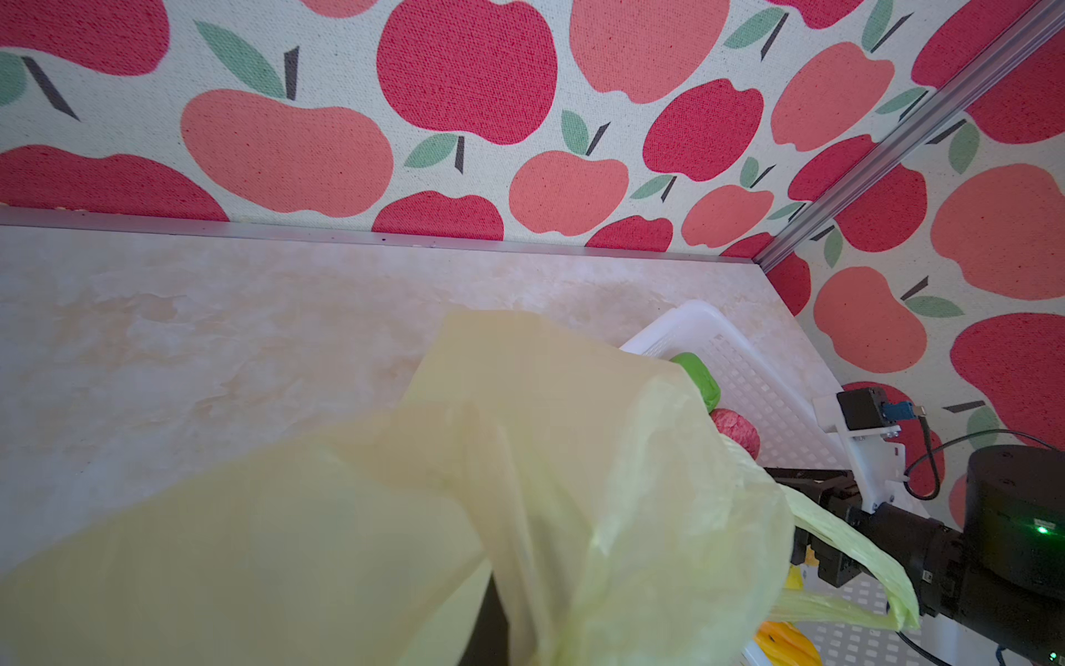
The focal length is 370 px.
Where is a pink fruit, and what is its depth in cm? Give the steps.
Pixel: (467, 63)
Opposite edges: (377, 66), (556, 75)
Size in the image = sqrt((556 - 377)^2 + (75 - 66)^2) = 179 px
Real size ≈ 18.2 cm
Depth = focal length * real size / size in the image = 370 * 18.2 / 179 = 37.6 cm
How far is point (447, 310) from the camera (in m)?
0.444
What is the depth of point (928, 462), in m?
0.599
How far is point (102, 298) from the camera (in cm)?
32.5
